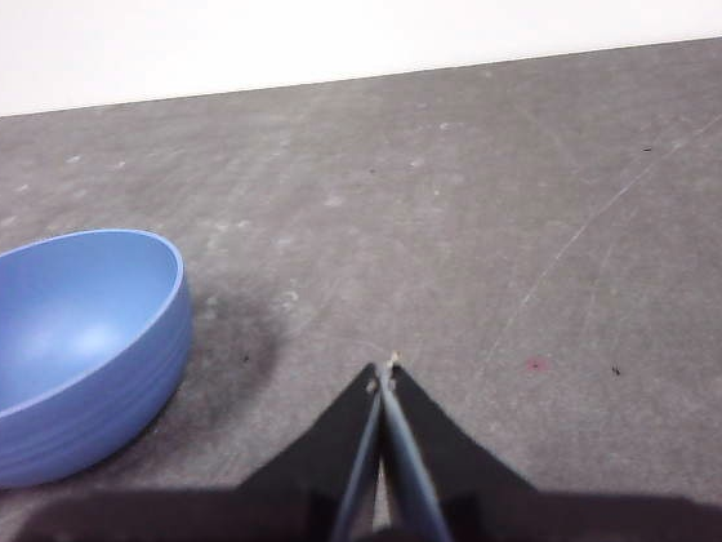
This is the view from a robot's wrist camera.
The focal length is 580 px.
[request] Estimate depth: the surface at (609, 121). A rough figure will do. Use a full sentence.
[reply] The z-distance from the camera to the surface at (609, 121) is 20 inches.
[request] what's the real distance the surface at (199, 180) to the surface at (241, 435)
A rough figure will do. Use a full sentence.
[reply] From the surface at (199, 180) to the surface at (241, 435) it is 13 inches.
[request] Compared to the surface at (201, 371), how much farther from the lens is the surface at (231, 216)? A rough figure will do. Use a full sentence.
[reply] The surface at (231, 216) sits deeper in the scene than the surface at (201, 371), by 6 inches.
[request] Which object has the greater depth, the surface at (538, 429) or the surface at (547, 23)? Use a full sentence.
[reply] Of the two, the surface at (538, 429) and the surface at (547, 23), the farther is the surface at (547, 23).
[request] distance between the surface at (231, 216) and the surface at (538, 429)? A rough figure will do. Use a full sentence.
[reply] Going straight from the surface at (231, 216) to the surface at (538, 429) covers 13 inches.
[request] From the surface at (201, 371), how far is the surface at (609, 121)? A rough figure will do. Use a full sentence.
[reply] The 3D distance between the surface at (201, 371) and the surface at (609, 121) comes to 16 inches.
[request] Tell me the distance from the viewpoint to the surface at (199, 180). A rough figure will do. Use a full sentence.
[reply] Relative to the camera, the surface at (199, 180) sits at a depth of 22 inches.
[request] distance from camera to the surface at (241, 435)? A rough figure will do. Use a full sentence.
[reply] The z-distance from the camera to the surface at (241, 435) is 11 inches.
